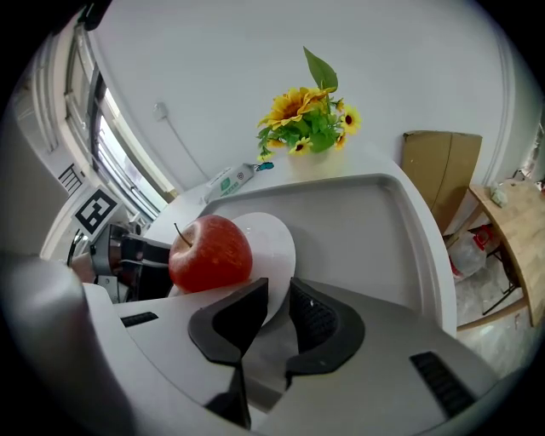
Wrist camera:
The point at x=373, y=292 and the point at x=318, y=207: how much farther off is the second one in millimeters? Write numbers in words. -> Eighty-nine millimetres
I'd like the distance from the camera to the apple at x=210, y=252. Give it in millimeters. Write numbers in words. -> One hundred four millimetres
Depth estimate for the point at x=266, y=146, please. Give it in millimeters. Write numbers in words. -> Two hundred fifteen millimetres
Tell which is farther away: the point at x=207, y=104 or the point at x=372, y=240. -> The point at x=207, y=104
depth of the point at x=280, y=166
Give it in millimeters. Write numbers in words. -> Three hundred sixty-two millimetres
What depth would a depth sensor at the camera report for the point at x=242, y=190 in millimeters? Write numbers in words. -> Three hundred fifty-four millimetres
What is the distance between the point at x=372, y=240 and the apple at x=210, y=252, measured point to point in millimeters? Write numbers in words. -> One hundred fifty-seven millimetres
